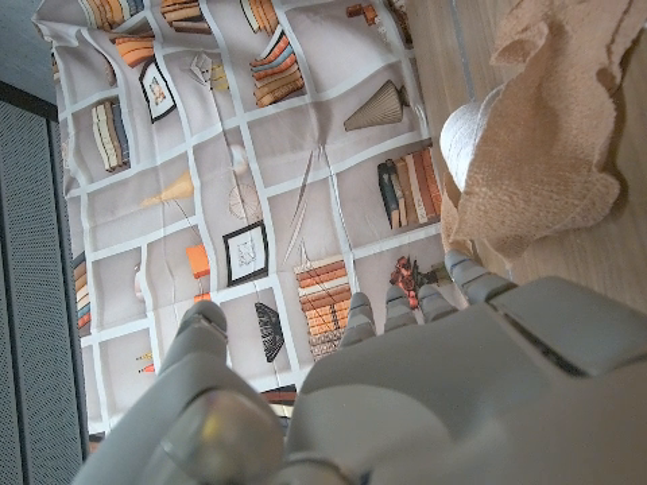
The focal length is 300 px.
Find the depth of the spot at pixel x=54, y=328. Use metres.
Answer:
1.303 m.
Tell me if the spot at pixel x=529, y=200 is nearer to the camera than 0.1 m. (Y/N)
Answer:
N.
How far does the spot at pixel x=374, y=73 lie from the point of view of this shot (metres)?
Answer:
0.596 m.
Say whether the spot at pixel x=618, y=204 is located less than 0.07 m from the camera that shot this. (Y/N)
Answer:
N.
how much further is the spot at pixel x=59, y=244 than the spot at pixel x=169, y=55 from the cam
Use metres.
Answer:
0.661 m.
Kindly provide the distance between the spot at pixel x=169, y=55 and the spot at pixel x=529, y=200. Use metres.
Answer:
0.807 m.
Estimate the camera's range to the spot at pixel x=391, y=217. Use metres.
Answer:
0.576 m.
